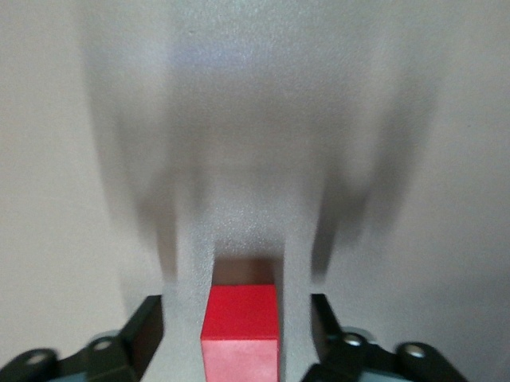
Question: Checking: how far is the red cube at 240,338 from my camera right now, in inches? A rough figure will do. Format: JSON
Answer: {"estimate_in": 5}

